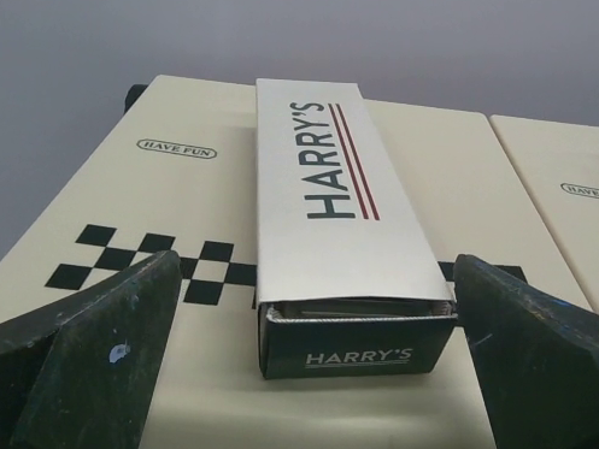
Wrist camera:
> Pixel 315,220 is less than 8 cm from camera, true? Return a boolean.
false
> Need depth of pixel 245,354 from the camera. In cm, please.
approx. 15.1 cm
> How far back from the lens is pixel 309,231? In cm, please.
approx. 14.9 cm
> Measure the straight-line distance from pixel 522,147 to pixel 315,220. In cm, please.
approx. 19.4 cm
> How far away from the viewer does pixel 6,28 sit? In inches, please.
approx. 12.6 in
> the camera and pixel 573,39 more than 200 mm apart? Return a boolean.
true
